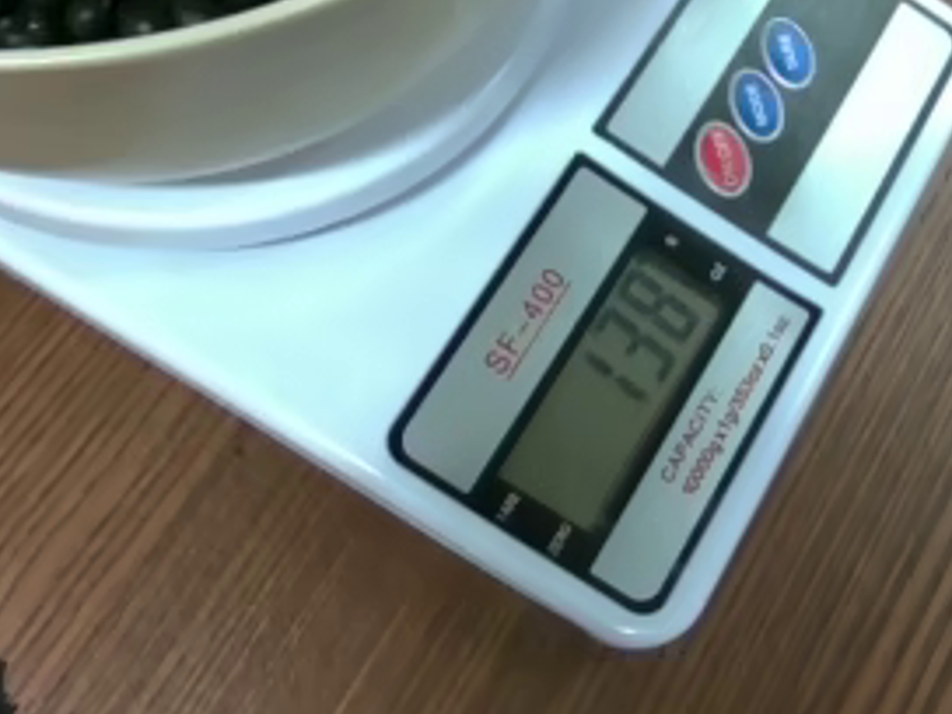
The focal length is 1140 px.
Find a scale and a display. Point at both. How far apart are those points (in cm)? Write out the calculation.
Scale: at (523, 299), depth ≈ 20.8 cm
Display: at (649, 337), depth ≈ 21.1 cm
Gap in the image plane ≈ 2.4 cm
Depth gap = 21.1 - 20.8 = 0.3 cm
Straight-line distance = √(gap in the image plane² + depth gap²) = √(2.4² + 0.3²) = 2.4 cm
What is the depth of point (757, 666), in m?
0.21
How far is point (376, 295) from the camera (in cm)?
20.5
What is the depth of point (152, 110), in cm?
13.8
